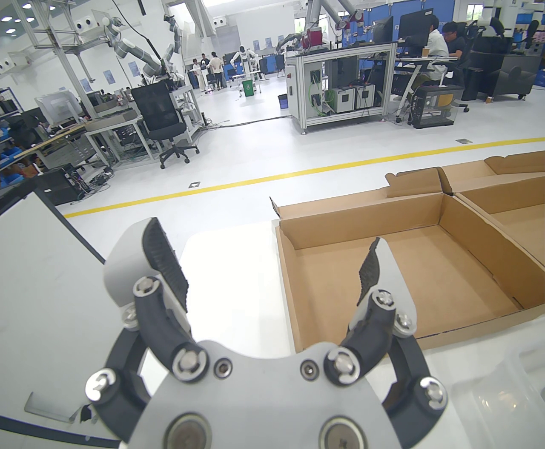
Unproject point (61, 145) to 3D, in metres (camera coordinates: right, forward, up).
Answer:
(-3.012, 2.778, 1.203)

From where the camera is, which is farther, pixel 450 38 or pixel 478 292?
pixel 450 38

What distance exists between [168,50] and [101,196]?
308.1 cm

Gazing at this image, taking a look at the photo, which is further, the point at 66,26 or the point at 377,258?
the point at 66,26

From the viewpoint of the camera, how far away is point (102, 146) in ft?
11.26

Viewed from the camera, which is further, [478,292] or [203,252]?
[203,252]

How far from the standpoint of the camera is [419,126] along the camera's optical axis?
2.45 m

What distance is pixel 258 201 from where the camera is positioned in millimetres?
1831

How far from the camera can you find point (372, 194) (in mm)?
589

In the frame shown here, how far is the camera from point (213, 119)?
432.2 centimetres

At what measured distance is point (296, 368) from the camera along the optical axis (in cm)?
6.0

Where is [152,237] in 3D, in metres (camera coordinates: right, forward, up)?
(-0.055, 0.097, -0.005)

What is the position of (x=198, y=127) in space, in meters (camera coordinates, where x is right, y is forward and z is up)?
(-1.254, 3.730, 1.854)

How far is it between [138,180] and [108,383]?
10.441 feet

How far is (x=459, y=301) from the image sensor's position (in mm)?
270

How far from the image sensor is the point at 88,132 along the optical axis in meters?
2.95

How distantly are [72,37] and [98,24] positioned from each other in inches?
28.90

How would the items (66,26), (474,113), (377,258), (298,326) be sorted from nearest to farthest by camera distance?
(377,258)
(298,326)
(474,113)
(66,26)

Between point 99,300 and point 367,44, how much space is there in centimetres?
372.6

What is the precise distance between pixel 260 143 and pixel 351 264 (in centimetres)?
282.5

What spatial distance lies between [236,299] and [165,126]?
324.2 cm

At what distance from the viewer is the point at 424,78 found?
2.59 metres

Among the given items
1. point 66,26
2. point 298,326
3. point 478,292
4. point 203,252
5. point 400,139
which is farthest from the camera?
point 66,26
